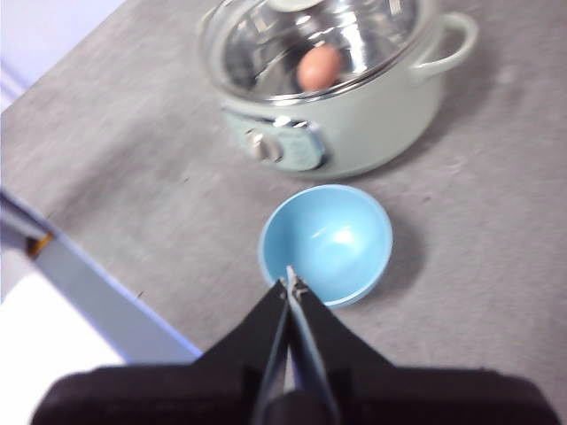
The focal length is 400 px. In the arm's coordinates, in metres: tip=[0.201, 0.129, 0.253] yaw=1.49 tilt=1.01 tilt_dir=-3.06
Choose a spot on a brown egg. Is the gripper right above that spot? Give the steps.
Brown egg: at (320, 65)
Going straight down, the gripper lands at: (361, 412)
Gap right in the picture ≈ -0.003 m
Gap up in the picture ≈ 0.327 m
Picture right, in the arm's axes = (cos(yaw), sin(yaw)) = (cos(1.49), sin(1.49)) = (0.081, 0.997)
Picture up, in the arm's axes = (-sin(yaw), cos(yaw)) = (-0.997, 0.081)
Move = gap right × picture right + gap up × picture up = -0.003 × (0.081, 0.997) + 0.327 × (-0.997, 0.081) = (-0.326, 0.023) m
Goal = tip + move = (0.201, 0.129) + (-0.326, 0.023) = (-0.125, 0.152) m
Length of the move = √((-0.326)² + 0.023²) = 0.327 m
Lined up (within 0.02 m)? 0.327 ≥ 0.02, so no
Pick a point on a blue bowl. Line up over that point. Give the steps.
Blue bowl: at (330, 230)
Going straight down, the gripper lands at: (361, 412)
Gap right in the picture ≈ -0.013 m
Gap up in the picture ≈ 0.163 m
Picture right, in the arm's axes = (cos(yaw), sin(yaw)) = (cos(1.49), sin(1.49)) = (0.081, 0.997)
Picture up, in the arm's axes = (-sin(yaw), cos(yaw)) = (-0.997, 0.081)
Move = gap right × picture right + gap up × picture up = -0.013 × (0.081, 0.997) + 0.163 × (-0.997, 0.081) = (-0.164, 0.000) m
Goal = tip + move = (0.201, 0.129) + (-0.164, 0.000) = (0.037, 0.129) m
Length of the move = √((-0.164)² + 0.000²) = 0.164 m
Lined up to begin with (within 0.02 m)? 0.164 ≥ 0.02, so no
